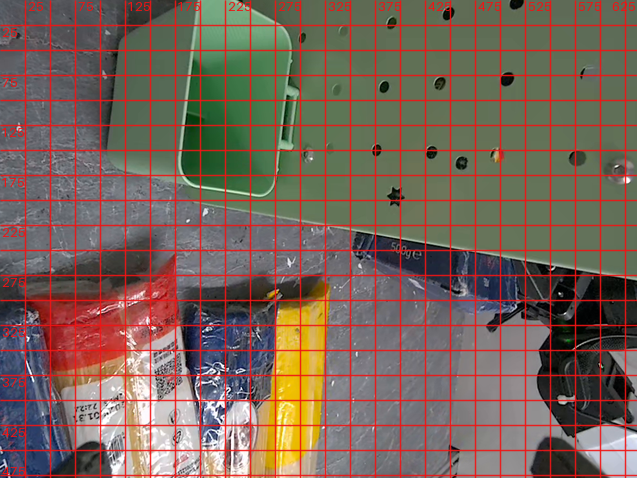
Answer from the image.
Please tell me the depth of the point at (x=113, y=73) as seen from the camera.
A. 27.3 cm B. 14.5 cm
A.
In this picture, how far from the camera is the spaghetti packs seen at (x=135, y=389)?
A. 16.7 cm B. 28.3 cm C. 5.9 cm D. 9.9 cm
B.
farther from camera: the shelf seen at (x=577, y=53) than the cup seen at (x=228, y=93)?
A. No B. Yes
A.
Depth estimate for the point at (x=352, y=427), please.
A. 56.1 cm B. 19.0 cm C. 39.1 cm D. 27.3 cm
A.
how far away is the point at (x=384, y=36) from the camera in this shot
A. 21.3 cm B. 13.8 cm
A.
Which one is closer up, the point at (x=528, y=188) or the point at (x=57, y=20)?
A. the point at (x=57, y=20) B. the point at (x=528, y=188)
B.
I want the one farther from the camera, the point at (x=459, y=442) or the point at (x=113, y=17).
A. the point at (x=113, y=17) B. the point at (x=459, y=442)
B.
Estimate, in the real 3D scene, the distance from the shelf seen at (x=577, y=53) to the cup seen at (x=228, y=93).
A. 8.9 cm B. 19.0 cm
B.
